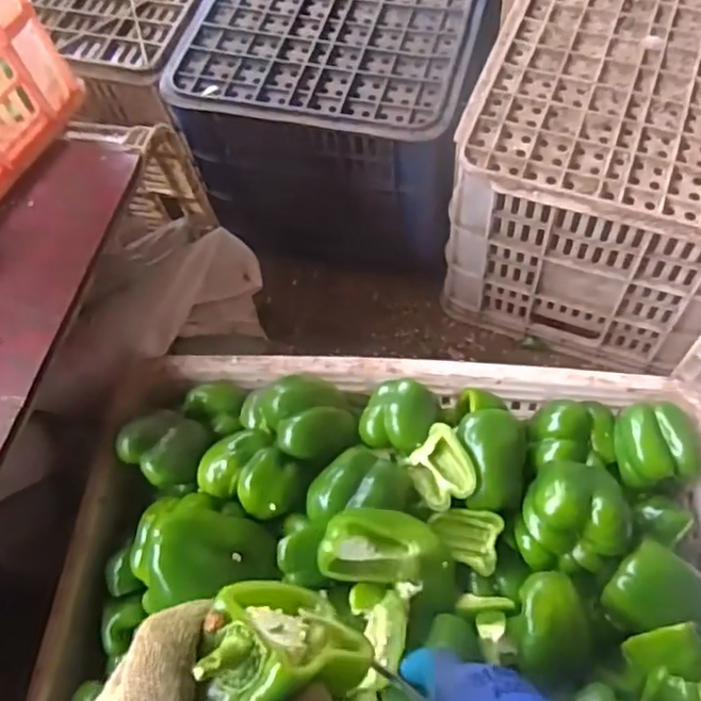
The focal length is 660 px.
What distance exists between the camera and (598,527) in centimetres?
48.2

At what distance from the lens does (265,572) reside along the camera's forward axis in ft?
1.692

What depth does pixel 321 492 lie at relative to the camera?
52.8cm

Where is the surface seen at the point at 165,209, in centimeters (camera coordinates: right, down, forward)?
(-21.7, -16.8, 80.5)

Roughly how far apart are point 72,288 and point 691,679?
558 mm

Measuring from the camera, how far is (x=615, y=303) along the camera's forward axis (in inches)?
29.84

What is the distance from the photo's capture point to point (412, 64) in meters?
0.779

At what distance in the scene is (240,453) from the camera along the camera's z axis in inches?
21.60

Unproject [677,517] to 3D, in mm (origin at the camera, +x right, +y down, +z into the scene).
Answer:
(257, 131, 504)

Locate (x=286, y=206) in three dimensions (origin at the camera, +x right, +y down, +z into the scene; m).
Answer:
(-0.089, -0.203, 0.941)

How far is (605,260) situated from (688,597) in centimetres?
36.9

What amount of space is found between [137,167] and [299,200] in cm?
32.4

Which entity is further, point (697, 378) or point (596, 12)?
point (596, 12)

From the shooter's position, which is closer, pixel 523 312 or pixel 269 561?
pixel 269 561

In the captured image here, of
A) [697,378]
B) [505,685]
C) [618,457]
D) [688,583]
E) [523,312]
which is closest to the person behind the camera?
[505,685]

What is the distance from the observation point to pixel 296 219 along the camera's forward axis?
3.140 feet

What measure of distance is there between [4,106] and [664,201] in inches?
24.72

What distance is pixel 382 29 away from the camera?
2.671 ft

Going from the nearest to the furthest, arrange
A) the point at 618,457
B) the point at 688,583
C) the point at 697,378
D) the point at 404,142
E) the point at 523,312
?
the point at 688,583 → the point at 618,457 → the point at 697,378 → the point at 404,142 → the point at 523,312

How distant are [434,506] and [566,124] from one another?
436 millimetres

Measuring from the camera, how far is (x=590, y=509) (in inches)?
19.09

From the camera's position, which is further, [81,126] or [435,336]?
[435,336]

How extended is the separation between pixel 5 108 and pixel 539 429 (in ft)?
1.822
